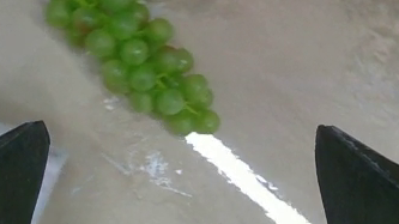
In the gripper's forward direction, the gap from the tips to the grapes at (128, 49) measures thirteen centimetres.
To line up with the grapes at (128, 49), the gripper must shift left.
